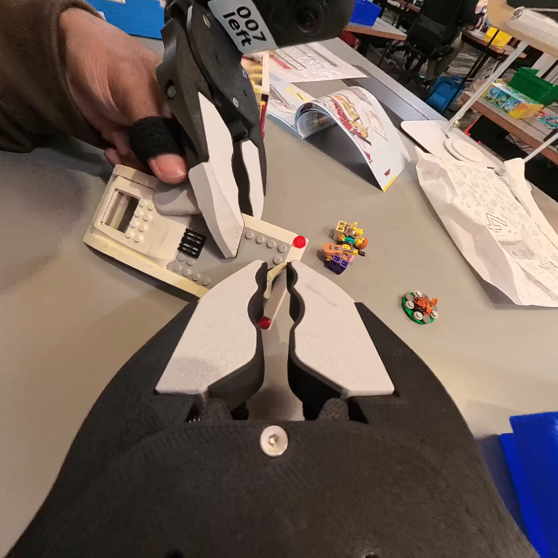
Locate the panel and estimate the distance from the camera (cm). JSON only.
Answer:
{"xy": [151, 223], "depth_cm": 16.4}

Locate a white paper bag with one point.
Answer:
(489, 223)

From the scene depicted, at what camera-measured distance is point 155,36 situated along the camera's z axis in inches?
15.78

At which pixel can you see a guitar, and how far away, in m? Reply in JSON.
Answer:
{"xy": [331, 249], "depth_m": 0.219}

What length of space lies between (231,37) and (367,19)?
2618 mm

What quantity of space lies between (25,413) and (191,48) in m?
0.218

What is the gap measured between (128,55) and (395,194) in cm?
30.6

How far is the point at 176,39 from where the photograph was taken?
4.71 inches

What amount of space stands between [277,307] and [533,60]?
6.385 meters

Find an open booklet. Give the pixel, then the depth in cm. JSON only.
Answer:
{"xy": [347, 127], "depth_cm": 30.1}

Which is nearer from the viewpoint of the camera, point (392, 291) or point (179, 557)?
point (179, 557)

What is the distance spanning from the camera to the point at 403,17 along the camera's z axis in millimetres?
3322

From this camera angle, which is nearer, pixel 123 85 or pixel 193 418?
pixel 193 418

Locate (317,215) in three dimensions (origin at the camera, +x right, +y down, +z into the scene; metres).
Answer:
(0.043, -0.071, 0.261)

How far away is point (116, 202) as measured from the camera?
0.173 meters

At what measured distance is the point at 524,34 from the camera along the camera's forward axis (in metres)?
0.351

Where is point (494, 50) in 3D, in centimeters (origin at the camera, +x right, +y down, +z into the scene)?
(252.7, -268.4, 274.6)

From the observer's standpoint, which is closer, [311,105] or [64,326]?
[64,326]

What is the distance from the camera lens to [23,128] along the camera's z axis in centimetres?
18.7

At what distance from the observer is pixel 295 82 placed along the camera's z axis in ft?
1.453

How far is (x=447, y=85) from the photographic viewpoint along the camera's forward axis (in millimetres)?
3009
